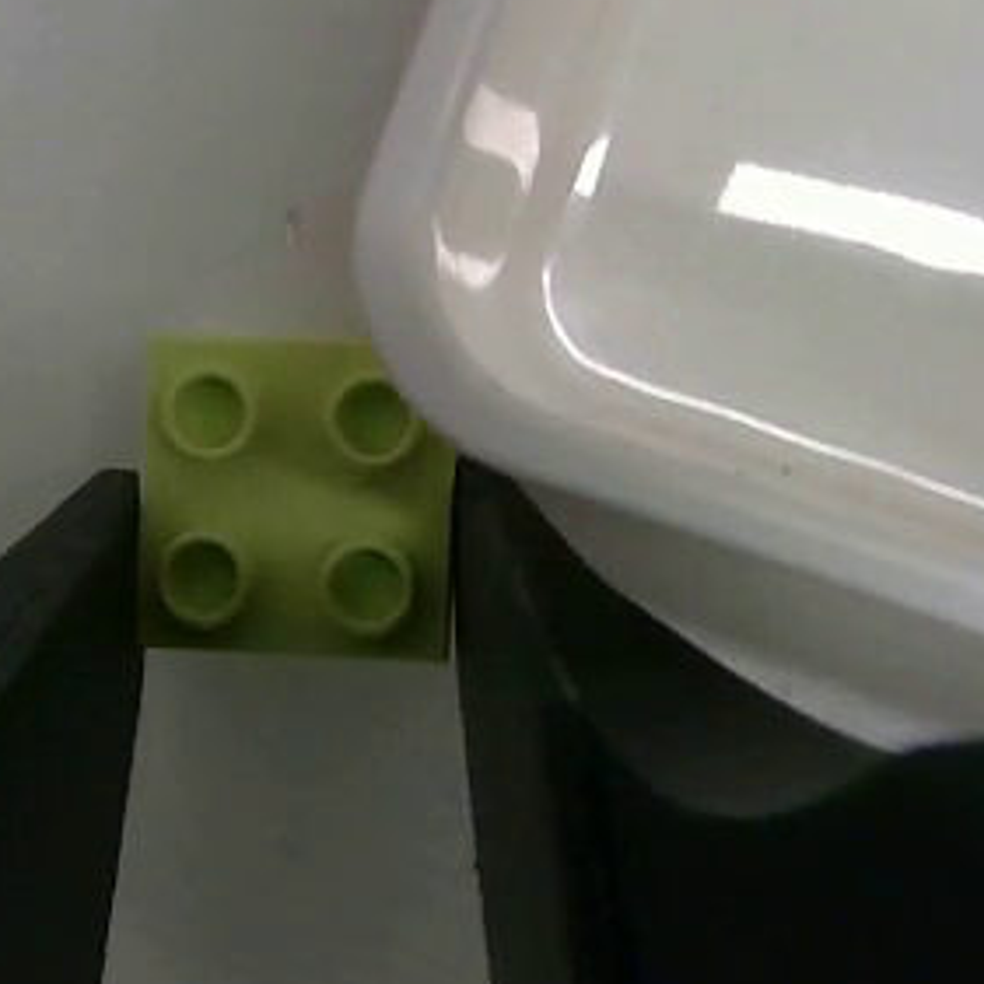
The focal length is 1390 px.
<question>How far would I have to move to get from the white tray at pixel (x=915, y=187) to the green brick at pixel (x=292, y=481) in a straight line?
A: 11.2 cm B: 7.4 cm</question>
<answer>B</answer>
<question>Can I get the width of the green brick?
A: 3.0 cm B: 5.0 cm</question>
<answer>A</answer>
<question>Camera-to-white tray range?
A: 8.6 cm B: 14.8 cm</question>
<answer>B</answer>
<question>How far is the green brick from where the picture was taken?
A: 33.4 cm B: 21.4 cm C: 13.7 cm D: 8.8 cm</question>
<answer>C</answer>
